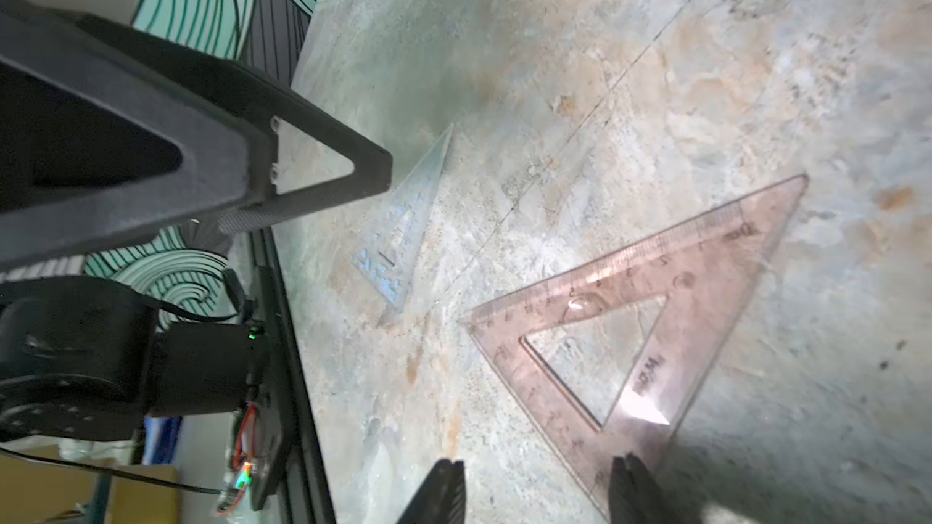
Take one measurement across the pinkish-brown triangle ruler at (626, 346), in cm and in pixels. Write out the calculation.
True span: about 8.0 cm
Endpoints: (528, 419), (780, 233)
Apparent span = sqrt((780 - 528)^2 + (419 - 233)^2) = 313 px
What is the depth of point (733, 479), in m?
0.081
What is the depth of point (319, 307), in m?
0.282
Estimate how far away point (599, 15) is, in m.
0.130
